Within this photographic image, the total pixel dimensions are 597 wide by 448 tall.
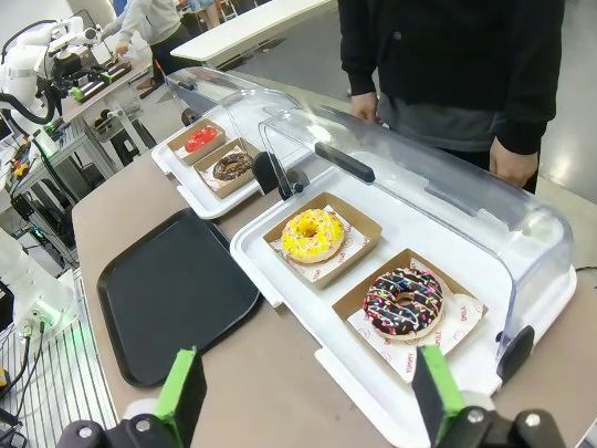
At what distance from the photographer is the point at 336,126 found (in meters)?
0.505

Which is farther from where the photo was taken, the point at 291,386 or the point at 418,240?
the point at 418,240

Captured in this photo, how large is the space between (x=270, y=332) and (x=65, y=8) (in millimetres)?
5061

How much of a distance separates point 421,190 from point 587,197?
1.561m

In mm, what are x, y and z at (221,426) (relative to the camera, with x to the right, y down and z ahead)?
(-95, 251, 446)

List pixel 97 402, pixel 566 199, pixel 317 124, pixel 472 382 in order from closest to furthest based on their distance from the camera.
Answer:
pixel 472 382 → pixel 317 124 → pixel 97 402 → pixel 566 199

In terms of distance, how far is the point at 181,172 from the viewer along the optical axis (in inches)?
36.21

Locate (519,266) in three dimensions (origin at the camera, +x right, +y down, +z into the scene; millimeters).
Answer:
(172, 32, 278)

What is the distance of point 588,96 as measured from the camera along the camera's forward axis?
1.857 m

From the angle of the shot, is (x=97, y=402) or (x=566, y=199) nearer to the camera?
(x=97, y=402)

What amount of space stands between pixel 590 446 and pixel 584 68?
2.391m

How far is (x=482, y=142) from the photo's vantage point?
2.277 feet

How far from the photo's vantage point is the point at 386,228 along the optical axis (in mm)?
582

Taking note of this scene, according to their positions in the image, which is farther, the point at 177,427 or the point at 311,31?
the point at 311,31

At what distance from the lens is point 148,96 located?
3584 mm

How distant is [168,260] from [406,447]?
536 mm

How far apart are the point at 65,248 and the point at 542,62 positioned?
2.583 metres

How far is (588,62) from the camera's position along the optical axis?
209.4cm

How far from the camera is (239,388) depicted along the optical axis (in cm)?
47.8

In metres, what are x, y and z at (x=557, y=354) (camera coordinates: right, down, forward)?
(0.291, 0.144, 0.364)

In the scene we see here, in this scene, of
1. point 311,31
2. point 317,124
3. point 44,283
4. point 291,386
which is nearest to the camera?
point 291,386

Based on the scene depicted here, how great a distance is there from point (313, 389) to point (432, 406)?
36.7 centimetres

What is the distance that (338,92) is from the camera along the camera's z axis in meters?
2.902
